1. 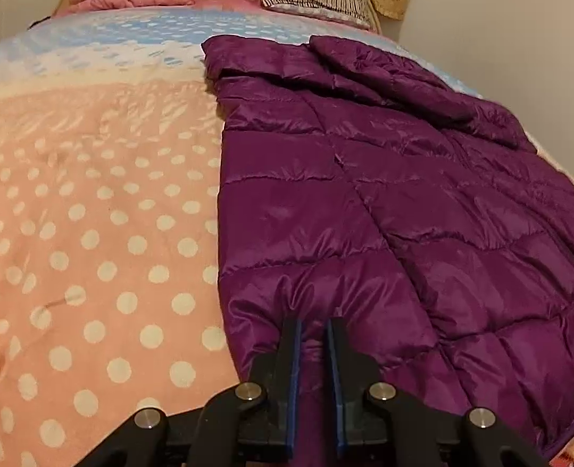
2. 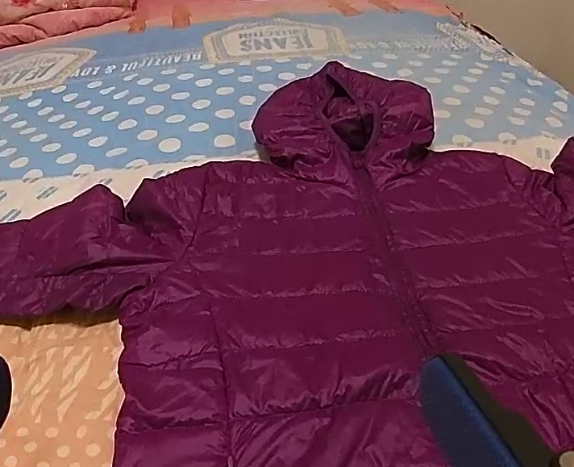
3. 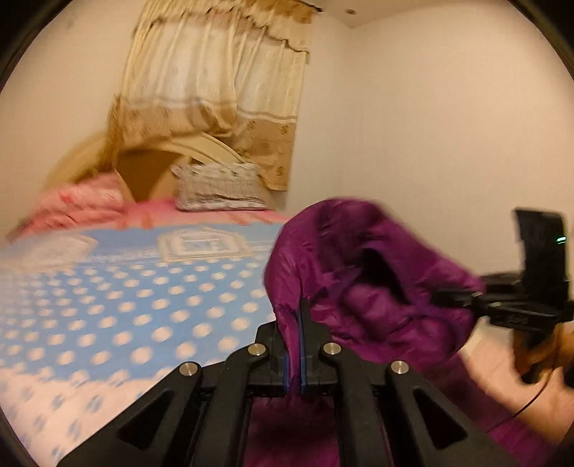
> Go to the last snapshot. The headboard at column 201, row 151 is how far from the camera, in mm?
~1270 mm.
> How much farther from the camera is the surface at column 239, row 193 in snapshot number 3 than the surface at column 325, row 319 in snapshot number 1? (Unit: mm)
1175 mm.
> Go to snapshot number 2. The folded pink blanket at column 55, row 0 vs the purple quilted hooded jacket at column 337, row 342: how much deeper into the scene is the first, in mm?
~859 mm.
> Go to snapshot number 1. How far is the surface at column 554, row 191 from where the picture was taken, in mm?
~272 mm.
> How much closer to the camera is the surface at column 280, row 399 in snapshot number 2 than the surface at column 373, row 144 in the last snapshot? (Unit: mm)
1209 mm.
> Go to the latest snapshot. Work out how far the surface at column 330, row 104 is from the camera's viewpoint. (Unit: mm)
~1640 mm.
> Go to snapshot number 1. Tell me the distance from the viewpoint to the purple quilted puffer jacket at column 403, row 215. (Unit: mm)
~171 mm.
